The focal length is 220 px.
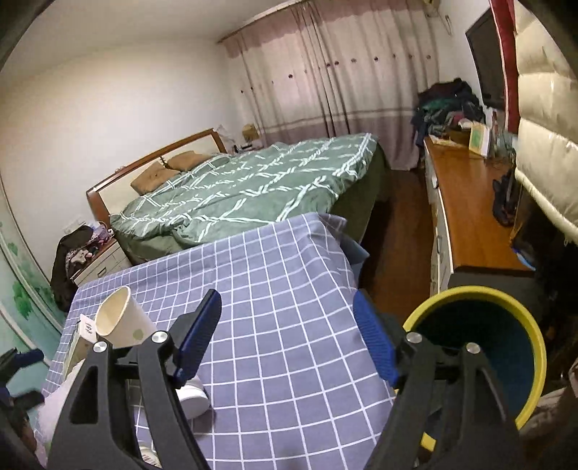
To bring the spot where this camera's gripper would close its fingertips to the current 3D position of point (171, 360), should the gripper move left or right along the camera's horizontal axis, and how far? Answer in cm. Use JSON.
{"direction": "left", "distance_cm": 4.3}

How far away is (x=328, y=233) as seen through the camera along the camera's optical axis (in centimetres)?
34.3

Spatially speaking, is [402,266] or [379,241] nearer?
[402,266]

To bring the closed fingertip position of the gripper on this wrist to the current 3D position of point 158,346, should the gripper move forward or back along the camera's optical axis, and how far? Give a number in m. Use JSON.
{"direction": "back", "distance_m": 0.065}

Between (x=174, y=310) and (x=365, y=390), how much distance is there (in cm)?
27.9

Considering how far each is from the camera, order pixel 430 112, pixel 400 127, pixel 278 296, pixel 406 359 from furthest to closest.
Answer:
pixel 400 127, pixel 430 112, pixel 278 296, pixel 406 359

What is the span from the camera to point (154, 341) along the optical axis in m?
0.066

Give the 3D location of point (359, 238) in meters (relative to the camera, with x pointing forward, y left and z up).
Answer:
(1.172, -0.397, -0.011)

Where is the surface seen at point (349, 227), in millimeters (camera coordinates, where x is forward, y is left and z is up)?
(1053, -306, 44)

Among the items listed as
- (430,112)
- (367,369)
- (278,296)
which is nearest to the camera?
(367,369)

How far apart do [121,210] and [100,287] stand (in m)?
1.982

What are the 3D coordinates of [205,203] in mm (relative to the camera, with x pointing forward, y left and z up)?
(1251, 482, 200)

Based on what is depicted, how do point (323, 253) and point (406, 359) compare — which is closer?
point (406, 359)

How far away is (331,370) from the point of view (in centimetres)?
17.2

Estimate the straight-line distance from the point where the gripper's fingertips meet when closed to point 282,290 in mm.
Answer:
153

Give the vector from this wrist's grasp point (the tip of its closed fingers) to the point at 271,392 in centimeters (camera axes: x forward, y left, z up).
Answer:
(3.6, 1.5, -10.5)

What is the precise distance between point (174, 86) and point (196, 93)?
0.373 metres

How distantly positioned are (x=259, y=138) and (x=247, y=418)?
3504 mm

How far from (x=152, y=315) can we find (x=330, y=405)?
29.2cm

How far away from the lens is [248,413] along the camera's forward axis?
0.150 metres

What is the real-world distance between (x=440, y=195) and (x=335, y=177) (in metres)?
0.491

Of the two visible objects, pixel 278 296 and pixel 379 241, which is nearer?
pixel 278 296

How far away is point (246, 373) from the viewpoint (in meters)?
0.188

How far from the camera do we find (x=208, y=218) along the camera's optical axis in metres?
1.034

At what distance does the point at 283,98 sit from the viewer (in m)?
2.678

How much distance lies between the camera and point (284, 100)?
268.9 cm

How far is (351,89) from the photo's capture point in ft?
7.239
